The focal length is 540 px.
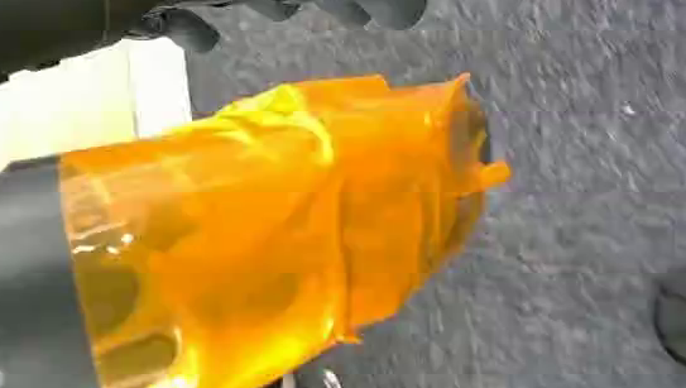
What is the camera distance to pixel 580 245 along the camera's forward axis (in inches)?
23.32

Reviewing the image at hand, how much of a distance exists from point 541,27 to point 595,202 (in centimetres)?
18.6

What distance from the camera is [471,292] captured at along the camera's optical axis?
685 mm

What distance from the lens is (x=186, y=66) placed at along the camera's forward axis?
37.11 inches

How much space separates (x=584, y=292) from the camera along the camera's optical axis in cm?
60.0

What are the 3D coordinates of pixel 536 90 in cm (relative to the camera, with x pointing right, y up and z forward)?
(20.0, 11.0, 58.5)

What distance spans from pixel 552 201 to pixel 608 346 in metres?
0.156

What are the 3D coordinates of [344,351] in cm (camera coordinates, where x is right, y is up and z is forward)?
(-0.1, -23.6, 83.8)

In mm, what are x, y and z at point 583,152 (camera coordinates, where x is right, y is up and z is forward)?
(239, 43, 571)

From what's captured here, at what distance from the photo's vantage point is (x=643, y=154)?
53.8cm

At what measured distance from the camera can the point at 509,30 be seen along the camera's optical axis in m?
0.588

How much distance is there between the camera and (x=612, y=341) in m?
0.593

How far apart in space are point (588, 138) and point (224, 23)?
1.878 feet

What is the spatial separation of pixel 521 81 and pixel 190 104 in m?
0.591

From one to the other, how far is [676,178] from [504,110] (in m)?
0.170

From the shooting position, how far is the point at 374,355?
2.631ft

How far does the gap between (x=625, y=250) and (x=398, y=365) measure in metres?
0.344

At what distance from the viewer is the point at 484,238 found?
2.160 feet

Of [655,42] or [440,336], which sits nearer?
[655,42]
